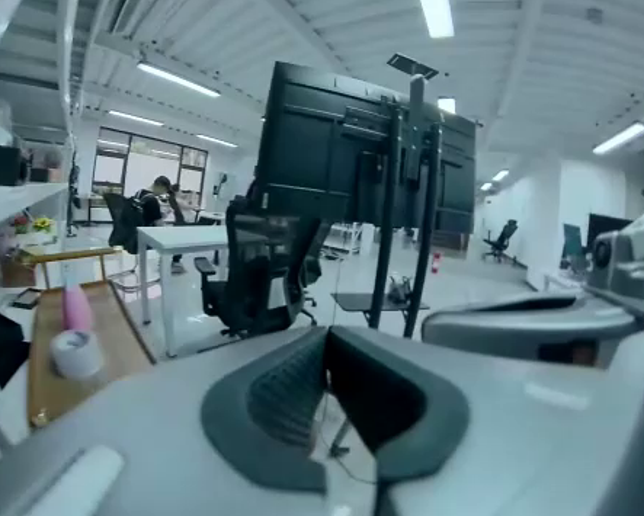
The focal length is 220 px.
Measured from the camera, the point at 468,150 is 1.02 m away.
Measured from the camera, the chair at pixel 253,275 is 1.04 m away.
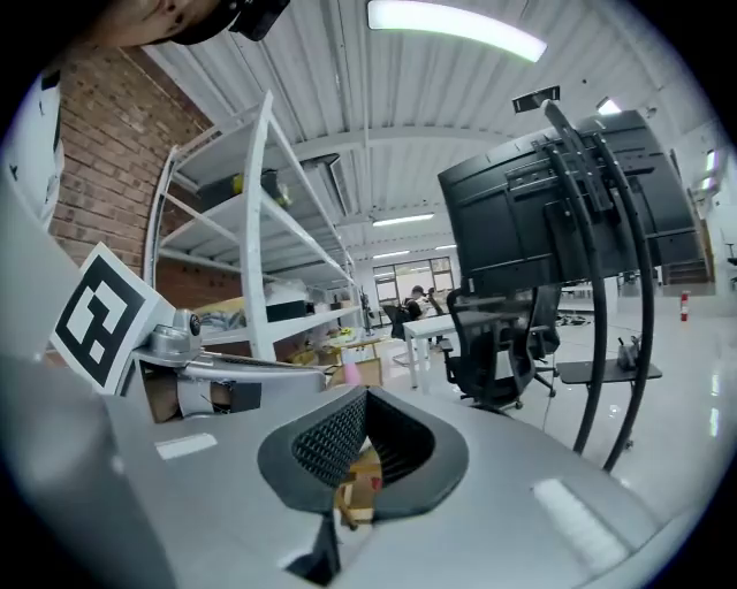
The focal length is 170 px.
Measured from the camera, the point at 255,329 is 0.35 m away.
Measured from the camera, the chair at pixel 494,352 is 0.77 m away.
